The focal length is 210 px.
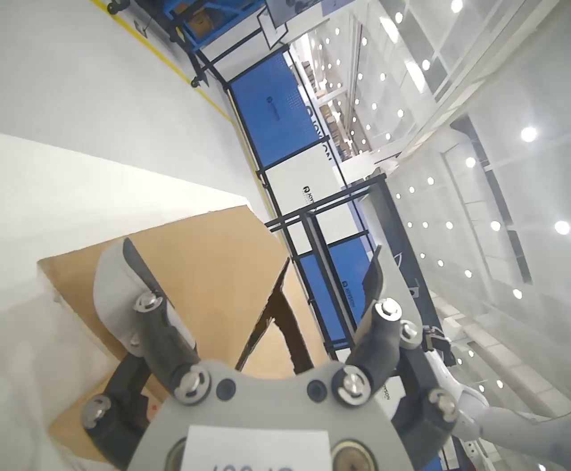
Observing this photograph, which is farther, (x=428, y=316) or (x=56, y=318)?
(x=428, y=316)

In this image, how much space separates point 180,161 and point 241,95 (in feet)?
7.55

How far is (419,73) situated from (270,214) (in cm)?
381.1

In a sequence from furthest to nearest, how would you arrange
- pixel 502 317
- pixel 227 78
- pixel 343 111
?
pixel 343 111 > pixel 502 317 > pixel 227 78

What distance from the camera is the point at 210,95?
2.69 metres

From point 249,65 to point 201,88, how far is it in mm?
1167

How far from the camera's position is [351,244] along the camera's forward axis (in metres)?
2.99

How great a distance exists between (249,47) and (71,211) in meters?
3.70

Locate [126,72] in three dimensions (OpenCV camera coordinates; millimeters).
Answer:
(-985, -1127, 1345)

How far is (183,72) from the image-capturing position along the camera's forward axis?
216.3cm

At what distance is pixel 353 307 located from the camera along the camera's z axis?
3.07 metres

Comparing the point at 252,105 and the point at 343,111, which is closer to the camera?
the point at 252,105

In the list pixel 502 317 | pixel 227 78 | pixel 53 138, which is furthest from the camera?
pixel 502 317

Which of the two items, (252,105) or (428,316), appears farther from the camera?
(252,105)

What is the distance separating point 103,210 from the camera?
0.863ft

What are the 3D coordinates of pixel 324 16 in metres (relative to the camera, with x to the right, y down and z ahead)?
(0.701, -2.992, 2.670)

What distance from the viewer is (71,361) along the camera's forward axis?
181 millimetres

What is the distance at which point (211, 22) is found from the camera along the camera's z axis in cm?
233.4

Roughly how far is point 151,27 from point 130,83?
107.0cm

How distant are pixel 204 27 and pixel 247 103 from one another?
1039 mm

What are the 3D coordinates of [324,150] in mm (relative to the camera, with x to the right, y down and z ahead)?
(722, -1259, 2988)

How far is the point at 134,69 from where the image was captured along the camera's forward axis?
143.9 cm

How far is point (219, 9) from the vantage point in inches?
85.52
